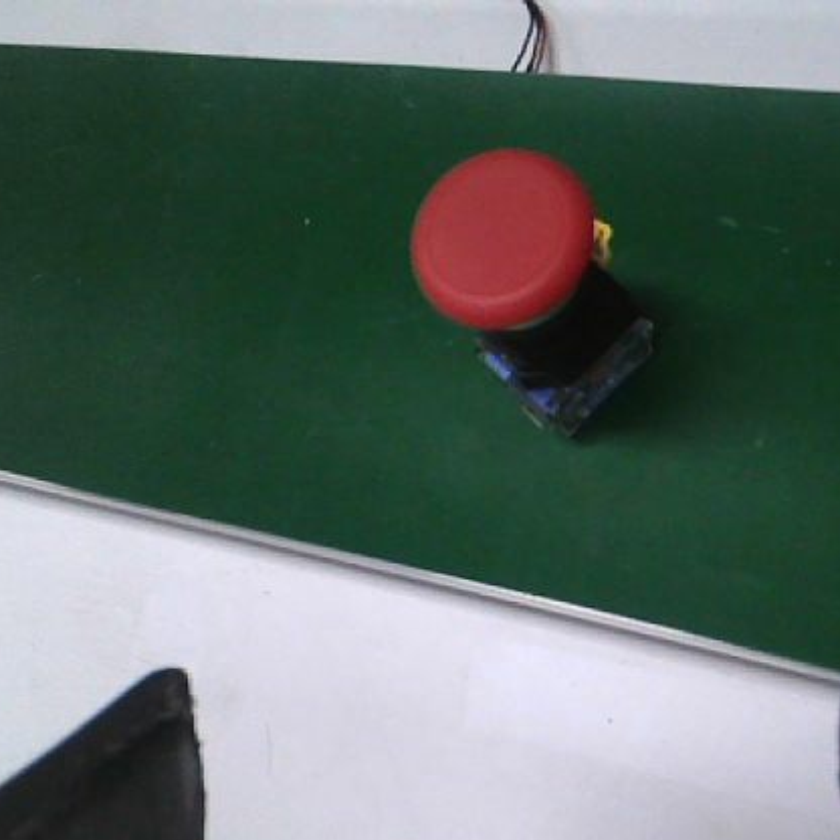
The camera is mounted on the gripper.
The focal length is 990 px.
gripper aperture needed for the red button? In cm, please. Tell me briefly.
About 3.4 cm.

distance camera the red button
In cm, please. Tell me briefly.
I'd estimate 17.8 cm.

